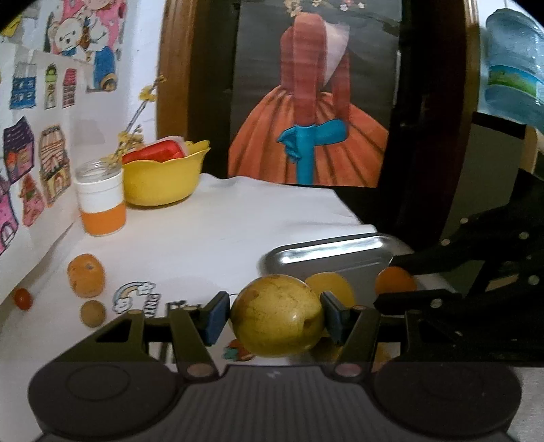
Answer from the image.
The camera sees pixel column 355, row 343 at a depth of 3.0 inches.
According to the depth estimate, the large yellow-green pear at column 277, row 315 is 5.0 inches from the camera.
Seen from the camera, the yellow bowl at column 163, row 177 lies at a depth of 15.1 inches.
